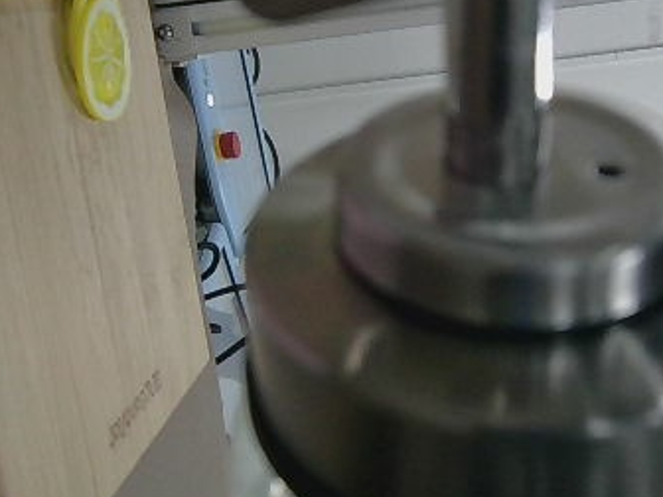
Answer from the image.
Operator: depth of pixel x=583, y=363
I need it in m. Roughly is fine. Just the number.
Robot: 0.15
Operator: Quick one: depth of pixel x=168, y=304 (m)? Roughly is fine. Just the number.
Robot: 0.51
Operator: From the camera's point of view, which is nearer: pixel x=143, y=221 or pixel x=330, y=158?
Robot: pixel x=330, y=158
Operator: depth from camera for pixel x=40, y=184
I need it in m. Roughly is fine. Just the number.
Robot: 0.37
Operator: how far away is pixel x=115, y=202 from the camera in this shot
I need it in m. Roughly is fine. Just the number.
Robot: 0.45
